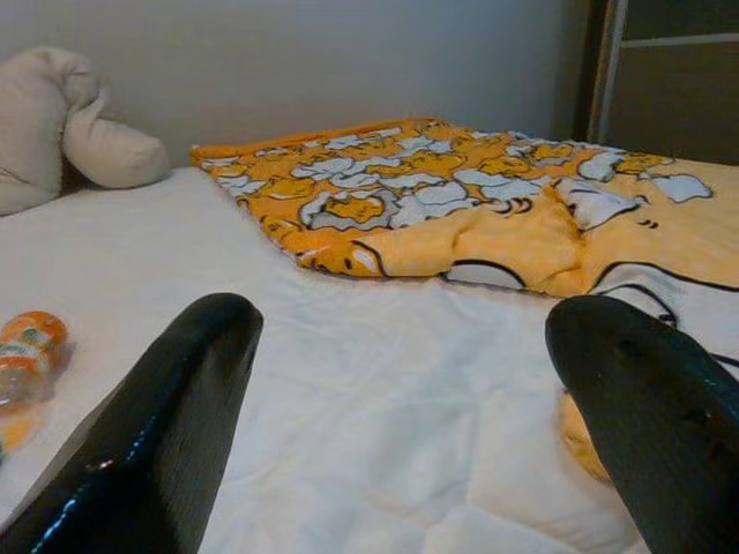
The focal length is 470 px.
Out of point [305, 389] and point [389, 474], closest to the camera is point [389, 474].
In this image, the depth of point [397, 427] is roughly thirty-four centimetres.
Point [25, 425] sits thirty-eight centimetres from the camera.
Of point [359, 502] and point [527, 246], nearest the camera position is point [359, 502].
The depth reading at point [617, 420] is eight centimetres.
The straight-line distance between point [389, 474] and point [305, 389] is eleven centimetres.
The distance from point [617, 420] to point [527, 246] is forty-five centimetres.
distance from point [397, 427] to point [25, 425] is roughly thirty centimetres
